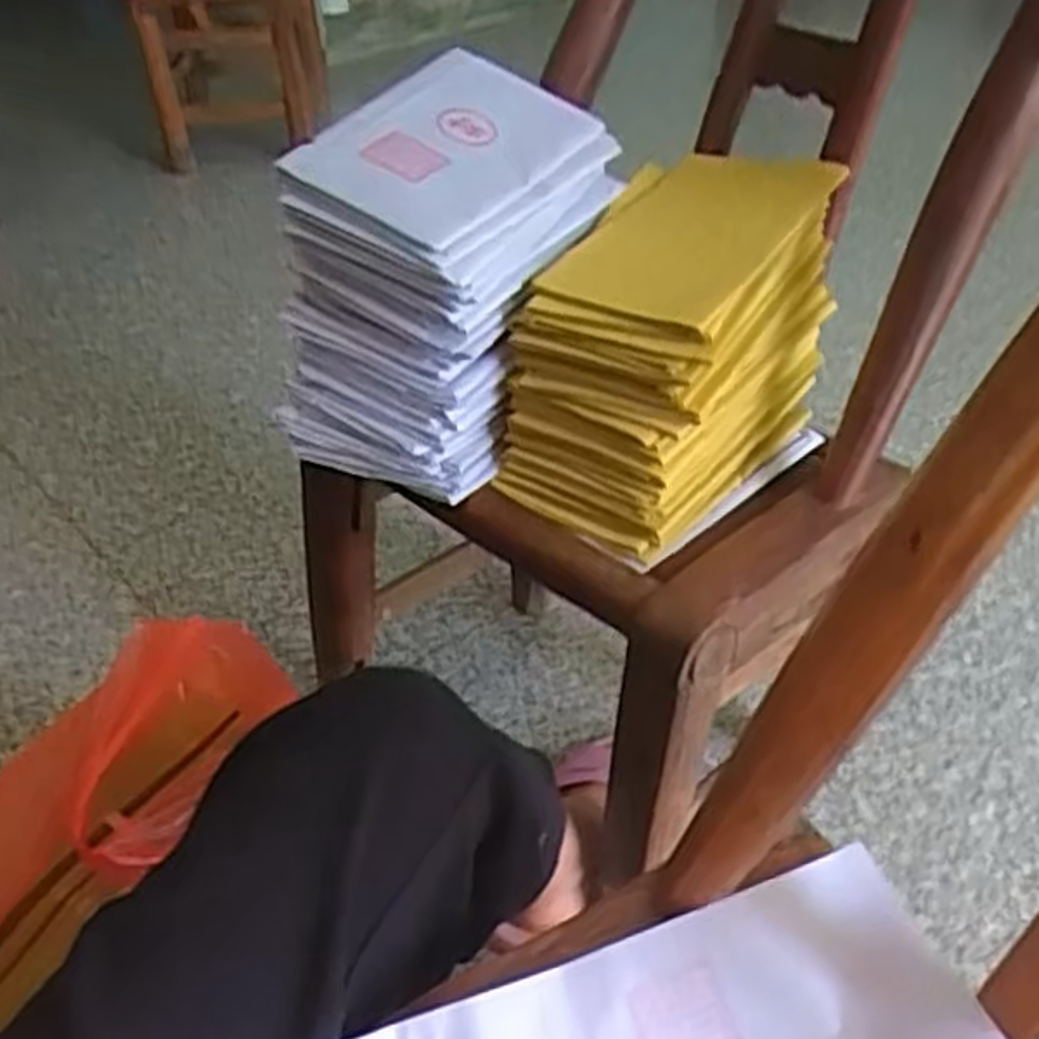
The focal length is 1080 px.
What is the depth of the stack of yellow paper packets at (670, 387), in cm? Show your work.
Opposite edges: (649, 166), (649, 569)
True span ≈ 27.1 cm
Span in the image = 569 - 166 = 403 px
Depth = focal length × true span / span in the image = 1080 × 27.1 / 403 = 72.6 cm
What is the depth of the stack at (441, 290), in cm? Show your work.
Opposite edges: (447, 50), (449, 505)
True span ≈ 31.1 cm
Span in the image = √((449 - 447)² + (505 - 50)²) = 455 px
Depth = focal length × true span / span in the image = 1080 × 31.1 / 455 = 73.8 cm
